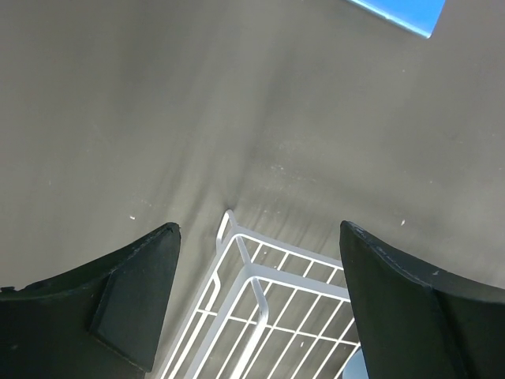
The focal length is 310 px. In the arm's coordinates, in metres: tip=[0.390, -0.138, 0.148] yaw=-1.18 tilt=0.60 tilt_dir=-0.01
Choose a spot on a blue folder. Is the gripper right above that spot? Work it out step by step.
Blue folder: pixel (402, 12)
Going straight down, the gripper lands at: (221, 165)
Gap right in the picture: about 0.144 m
Gap up in the picture: about 0.120 m
Picture right, in the arm's axes = (cos(yaw), sin(yaw)) = (cos(-1.18), sin(-1.18)) = (0.381, -0.925)
Picture up, in the arm's axes = (-sin(yaw), cos(yaw)) = (0.925, 0.381)
Move = gap right * picture right + gap up * picture up = 0.144 * (0.381, -0.925) + 0.120 * (0.925, 0.381) = (0.166, -0.087) m
Target = tip + move = (0.390, -0.138) + (0.166, -0.087) = (0.556, -0.225) m
Distance to move = sqrt(0.166^2 + (-0.087)^2) = 0.187 m
Lined up (within 0.02 m)? 0.187 >= 0.02, so no
